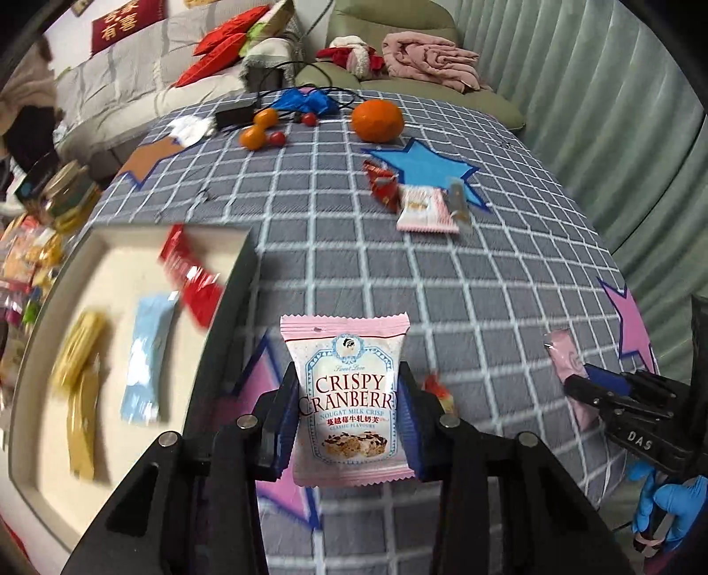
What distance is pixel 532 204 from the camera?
306mm

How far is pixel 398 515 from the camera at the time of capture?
0.125 m

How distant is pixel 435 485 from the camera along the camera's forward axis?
0.138 m

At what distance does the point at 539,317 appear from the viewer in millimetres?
210

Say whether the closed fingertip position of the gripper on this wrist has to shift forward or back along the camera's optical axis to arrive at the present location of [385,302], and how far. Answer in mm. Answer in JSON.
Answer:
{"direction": "forward", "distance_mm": 74}

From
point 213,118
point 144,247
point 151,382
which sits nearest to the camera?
point 151,382

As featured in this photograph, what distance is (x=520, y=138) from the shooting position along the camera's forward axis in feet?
2.958

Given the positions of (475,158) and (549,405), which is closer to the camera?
(549,405)

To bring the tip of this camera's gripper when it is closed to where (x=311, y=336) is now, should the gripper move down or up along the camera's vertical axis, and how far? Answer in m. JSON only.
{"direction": "up", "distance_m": 0.020}

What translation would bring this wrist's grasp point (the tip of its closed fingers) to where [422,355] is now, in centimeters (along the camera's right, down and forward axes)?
(5.3, 0.3, 5.5)

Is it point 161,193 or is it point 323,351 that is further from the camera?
point 161,193

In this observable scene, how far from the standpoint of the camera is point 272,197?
0.842 ft

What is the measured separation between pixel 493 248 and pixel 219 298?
253mm

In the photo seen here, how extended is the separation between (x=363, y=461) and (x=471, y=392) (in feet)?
0.364

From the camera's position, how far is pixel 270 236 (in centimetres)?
22.9

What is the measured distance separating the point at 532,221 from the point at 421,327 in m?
0.237

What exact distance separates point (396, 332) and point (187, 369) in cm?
14.1

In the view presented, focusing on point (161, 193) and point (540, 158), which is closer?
point (161, 193)

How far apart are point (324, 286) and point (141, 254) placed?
0.186 metres

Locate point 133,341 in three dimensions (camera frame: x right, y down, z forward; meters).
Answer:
(-0.154, 0.028, 0.149)

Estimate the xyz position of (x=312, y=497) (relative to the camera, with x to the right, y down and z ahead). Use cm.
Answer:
(-2.1, 11.6, 13.0)

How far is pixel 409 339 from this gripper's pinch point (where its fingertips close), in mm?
75

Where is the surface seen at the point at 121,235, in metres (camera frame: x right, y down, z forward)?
(-0.227, -0.066, 0.197)

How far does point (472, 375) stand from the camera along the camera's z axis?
0.180 metres

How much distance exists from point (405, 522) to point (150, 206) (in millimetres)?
385

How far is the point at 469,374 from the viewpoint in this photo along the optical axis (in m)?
0.180

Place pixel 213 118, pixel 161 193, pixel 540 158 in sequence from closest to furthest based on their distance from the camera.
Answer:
pixel 161 193 < pixel 213 118 < pixel 540 158
